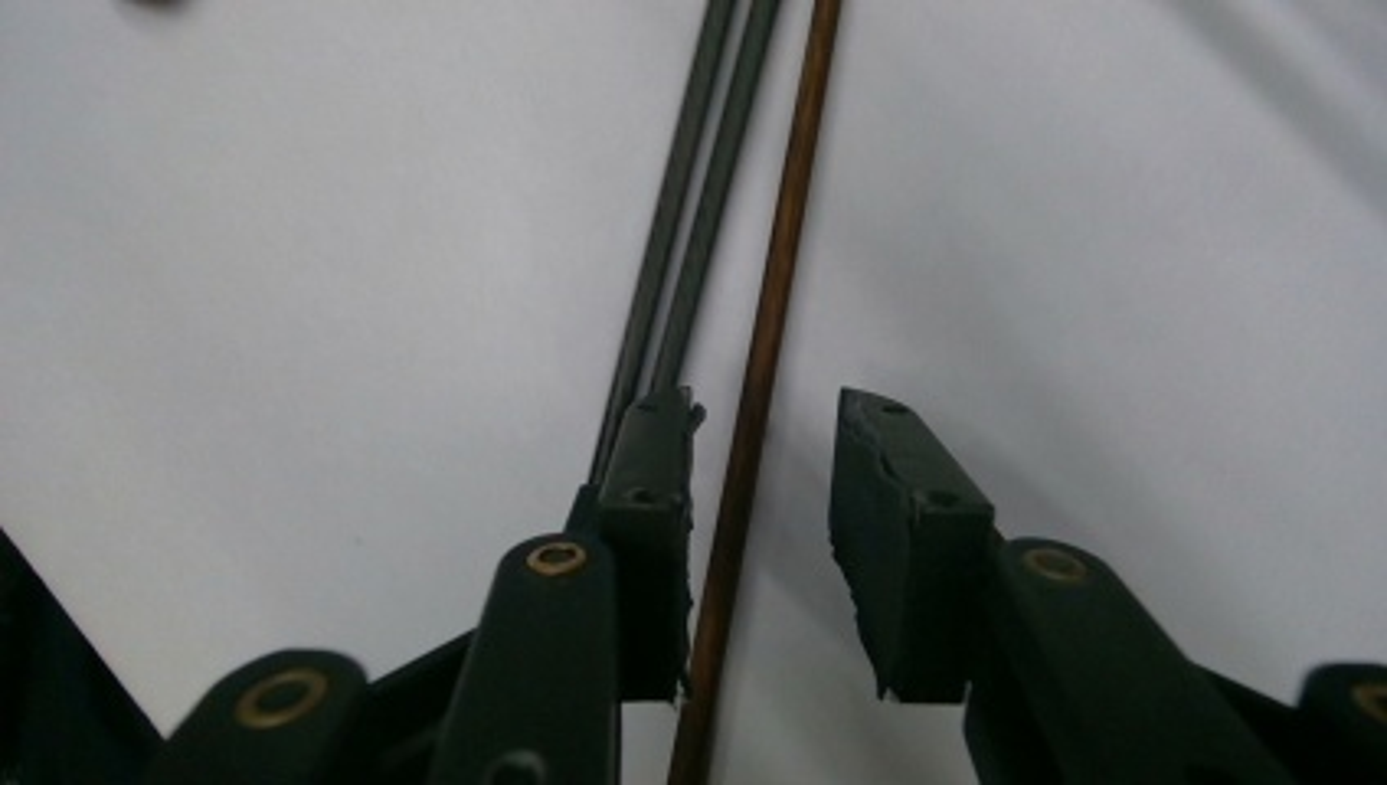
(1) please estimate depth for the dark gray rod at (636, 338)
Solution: 127 millimetres
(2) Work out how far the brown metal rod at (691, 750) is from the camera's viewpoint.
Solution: 120 millimetres
